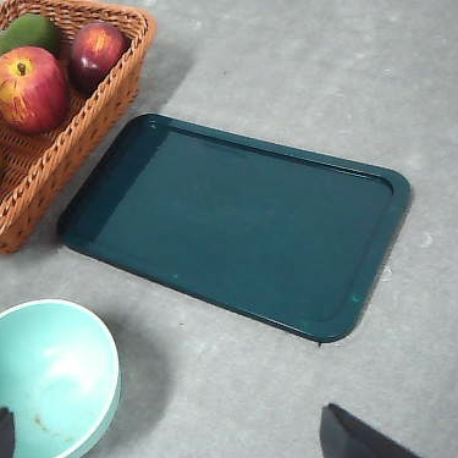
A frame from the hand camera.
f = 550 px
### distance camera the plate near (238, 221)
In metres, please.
0.456m

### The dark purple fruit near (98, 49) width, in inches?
2.4in

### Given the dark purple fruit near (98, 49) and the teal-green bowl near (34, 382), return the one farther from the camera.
the dark purple fruit

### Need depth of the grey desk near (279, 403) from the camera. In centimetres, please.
37.8cm

